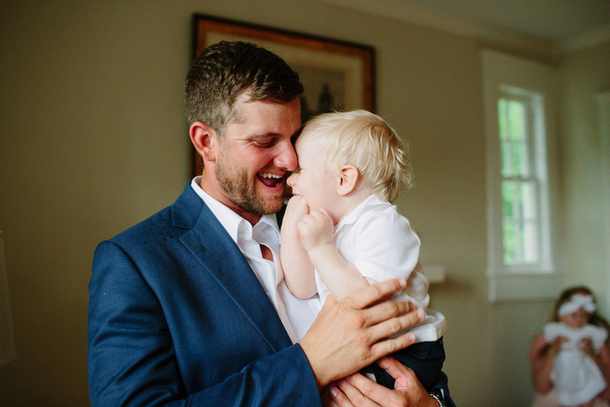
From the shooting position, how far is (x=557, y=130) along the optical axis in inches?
183

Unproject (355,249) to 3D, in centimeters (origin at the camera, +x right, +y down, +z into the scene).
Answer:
(14, 13, 129)

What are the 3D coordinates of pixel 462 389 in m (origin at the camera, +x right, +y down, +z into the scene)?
(1.30, 1.53, 3.88)

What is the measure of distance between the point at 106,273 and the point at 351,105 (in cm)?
269

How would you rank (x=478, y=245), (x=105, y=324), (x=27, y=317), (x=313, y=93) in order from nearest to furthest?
(x=105, y=324) < (x=27, y=317) < (x=313, y=93) < (x=478, y=245)

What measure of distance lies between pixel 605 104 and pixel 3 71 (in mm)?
4719

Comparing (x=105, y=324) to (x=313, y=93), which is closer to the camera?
(x=105, y=324)

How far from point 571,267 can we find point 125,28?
4358mm

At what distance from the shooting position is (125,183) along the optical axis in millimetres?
2799

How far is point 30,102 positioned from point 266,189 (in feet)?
6.03

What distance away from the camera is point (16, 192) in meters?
2.51

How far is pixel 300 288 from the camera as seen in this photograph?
1371 millimetres

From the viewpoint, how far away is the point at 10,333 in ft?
5.36

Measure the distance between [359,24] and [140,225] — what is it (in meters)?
2.93

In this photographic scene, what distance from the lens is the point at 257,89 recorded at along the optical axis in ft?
4.53

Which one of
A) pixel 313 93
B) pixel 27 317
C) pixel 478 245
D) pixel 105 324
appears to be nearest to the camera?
pixel 105 324

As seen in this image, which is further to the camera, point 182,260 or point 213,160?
point 213,160

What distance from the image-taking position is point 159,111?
2.91m

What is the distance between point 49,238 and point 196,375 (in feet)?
6.16

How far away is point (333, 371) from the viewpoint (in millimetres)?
1100

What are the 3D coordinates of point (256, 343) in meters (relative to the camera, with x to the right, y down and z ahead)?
(-0.12, 0.35, 1.18)

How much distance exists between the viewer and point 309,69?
3.40 meters

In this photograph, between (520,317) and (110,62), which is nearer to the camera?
(110,62)
